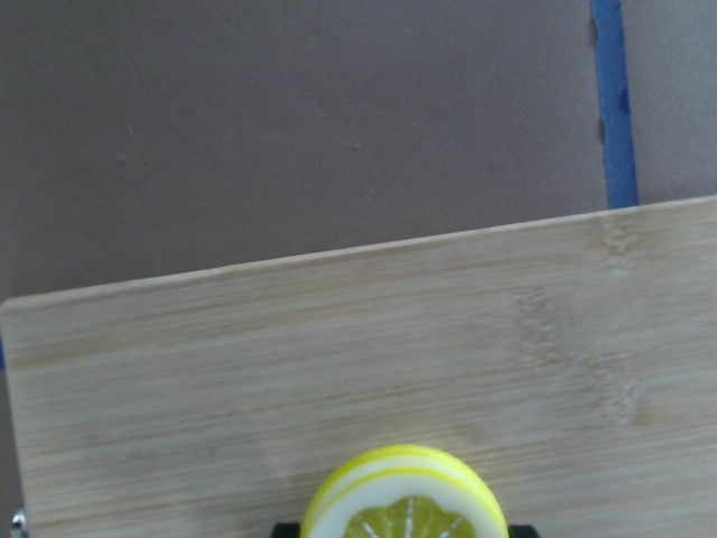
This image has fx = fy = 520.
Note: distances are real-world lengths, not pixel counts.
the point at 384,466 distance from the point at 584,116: 13.1 centimetres
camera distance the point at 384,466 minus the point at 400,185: -4.2 centimetres
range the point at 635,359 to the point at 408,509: 8.3 centimetres
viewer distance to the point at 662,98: 17.6 centimetres
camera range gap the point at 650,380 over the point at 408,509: 2.8 centimetres
